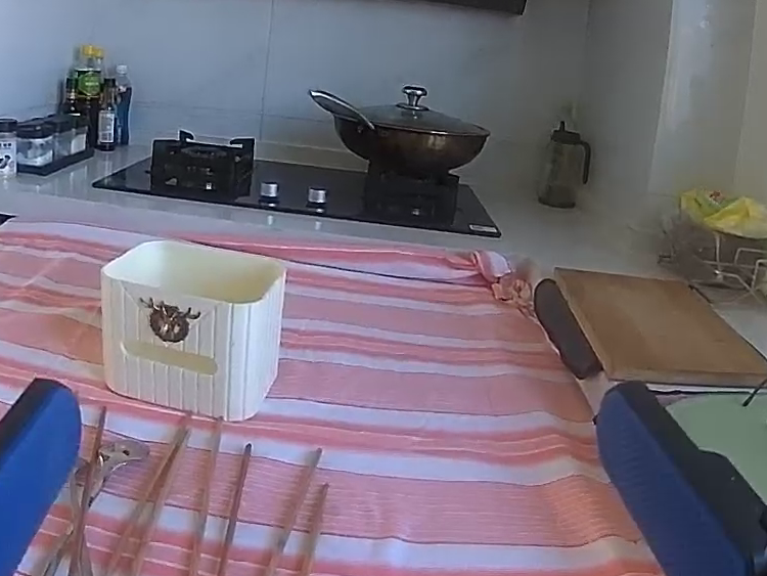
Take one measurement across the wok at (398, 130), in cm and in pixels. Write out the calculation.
Actual span ~ 29.4 cm
Endpoints: (336, 130), (488, 130)
Span in pixels = 488 - 336 = 152 px
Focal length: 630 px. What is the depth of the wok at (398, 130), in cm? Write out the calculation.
Distance from the camera = focal length * actual span / span in pixels = 630 * 29.4 / 152 = 121.9 cm
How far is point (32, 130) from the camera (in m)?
1.135
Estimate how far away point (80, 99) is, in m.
1.401
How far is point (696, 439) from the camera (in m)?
0.443
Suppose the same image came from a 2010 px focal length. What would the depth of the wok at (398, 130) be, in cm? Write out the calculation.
Distance from the camera = focal length * actual span / span in pixels = 2010 * 29.4 / 152 = 388.8 cm
